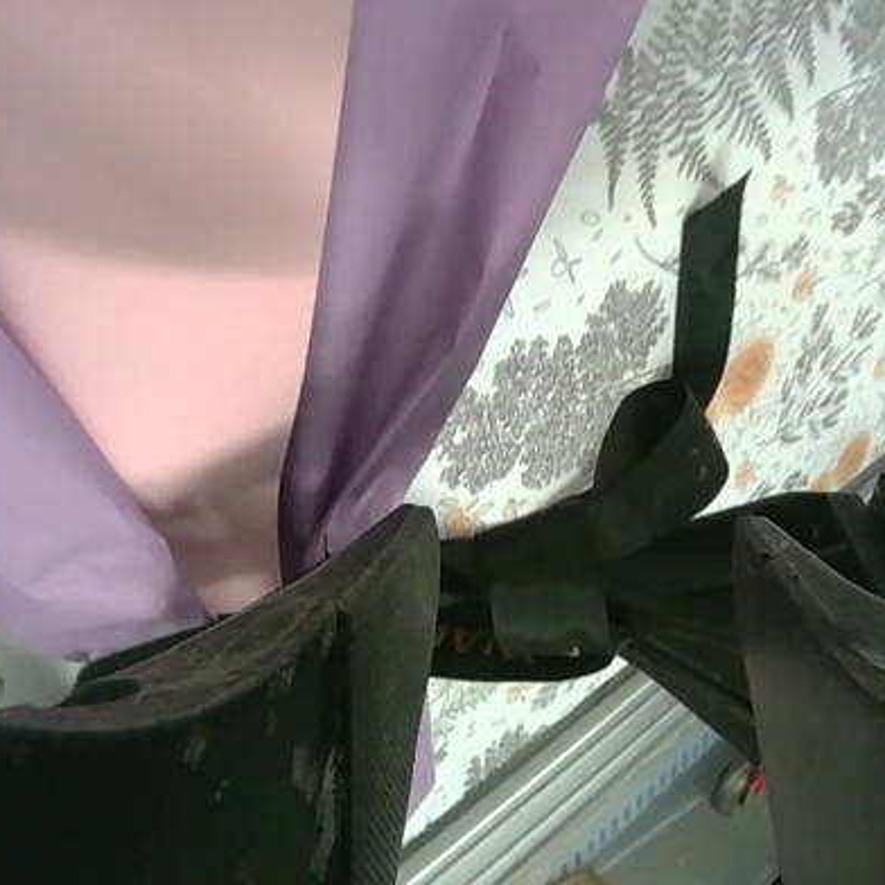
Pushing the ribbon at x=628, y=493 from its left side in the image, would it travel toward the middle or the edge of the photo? the edge
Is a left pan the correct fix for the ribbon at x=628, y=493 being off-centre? no
